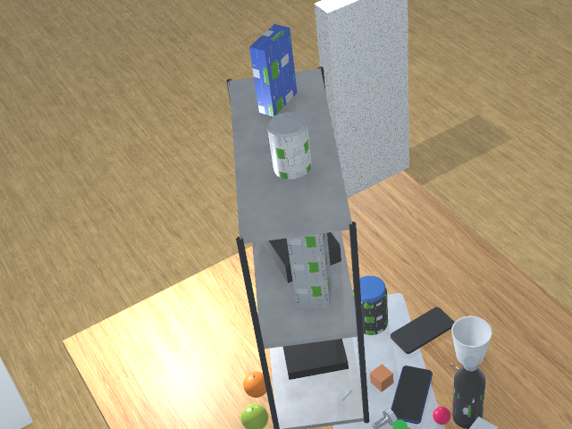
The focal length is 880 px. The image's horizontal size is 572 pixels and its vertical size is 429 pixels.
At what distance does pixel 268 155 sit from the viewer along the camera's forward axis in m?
1.734

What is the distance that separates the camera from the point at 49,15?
491.2 centimetres

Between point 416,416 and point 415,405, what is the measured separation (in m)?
0.029

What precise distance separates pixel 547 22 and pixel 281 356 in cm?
286.9

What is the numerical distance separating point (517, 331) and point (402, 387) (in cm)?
32.9

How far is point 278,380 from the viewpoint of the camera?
6.831 feet

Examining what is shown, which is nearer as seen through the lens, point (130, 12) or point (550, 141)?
point (550, 141)

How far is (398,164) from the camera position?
3.600 meters

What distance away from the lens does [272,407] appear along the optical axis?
6.285 ft

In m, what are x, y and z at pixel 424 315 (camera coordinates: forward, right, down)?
(2.187, 0.343, 0.250)

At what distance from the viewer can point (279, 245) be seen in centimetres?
190.5

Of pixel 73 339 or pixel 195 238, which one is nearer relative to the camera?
pixel 73 339

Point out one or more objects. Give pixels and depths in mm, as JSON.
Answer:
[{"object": "box", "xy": [273, 70], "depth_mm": 1767}, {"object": "cup", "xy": [471, 336], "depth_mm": 2095}]

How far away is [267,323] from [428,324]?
0.522 m

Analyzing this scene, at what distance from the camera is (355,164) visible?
3.461 meters

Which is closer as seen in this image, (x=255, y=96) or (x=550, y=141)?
(x=255, y=96)

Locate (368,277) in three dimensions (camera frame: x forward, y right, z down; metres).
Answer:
(2.123, 0.200, 0.152)

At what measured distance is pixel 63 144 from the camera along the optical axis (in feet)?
13.198
